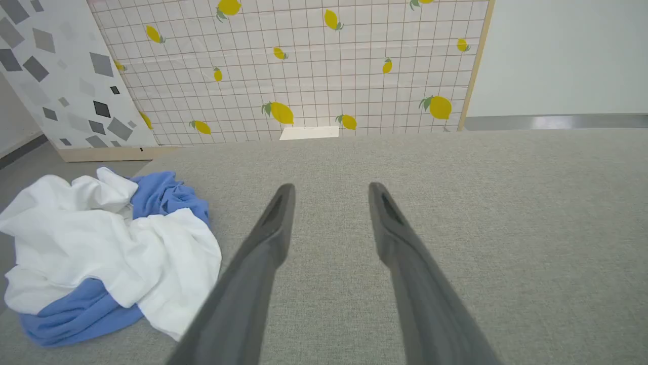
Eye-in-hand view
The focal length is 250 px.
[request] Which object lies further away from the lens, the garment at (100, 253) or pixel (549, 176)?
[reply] pixel (549, 176)
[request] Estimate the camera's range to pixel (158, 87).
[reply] about 911 mm
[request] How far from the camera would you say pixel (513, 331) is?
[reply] about 179 mm
